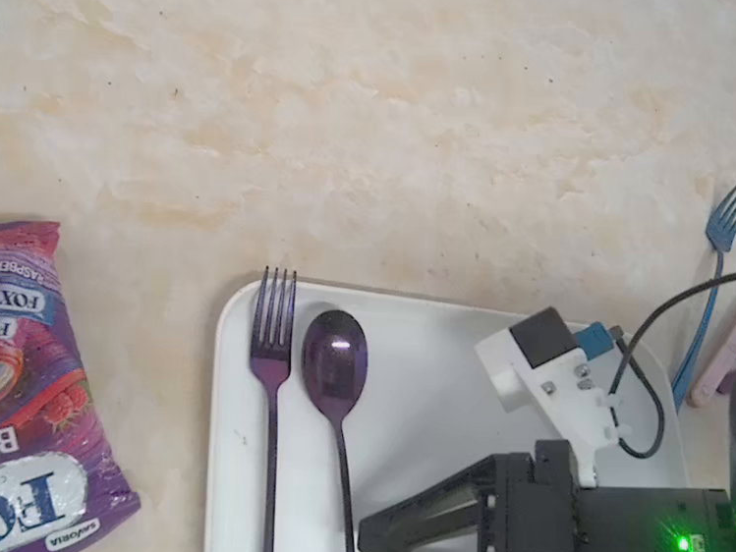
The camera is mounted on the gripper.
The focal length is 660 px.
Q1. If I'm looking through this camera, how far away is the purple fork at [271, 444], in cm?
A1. 33.2cm.

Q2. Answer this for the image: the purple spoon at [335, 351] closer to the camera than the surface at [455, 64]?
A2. Yes.

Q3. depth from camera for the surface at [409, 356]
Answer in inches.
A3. Approximately 15.4in.

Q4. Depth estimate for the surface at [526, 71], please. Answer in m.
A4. I'd estimate 0.534m.

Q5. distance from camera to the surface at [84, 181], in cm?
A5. 34.4cm or so.

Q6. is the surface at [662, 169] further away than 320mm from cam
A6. Yes.

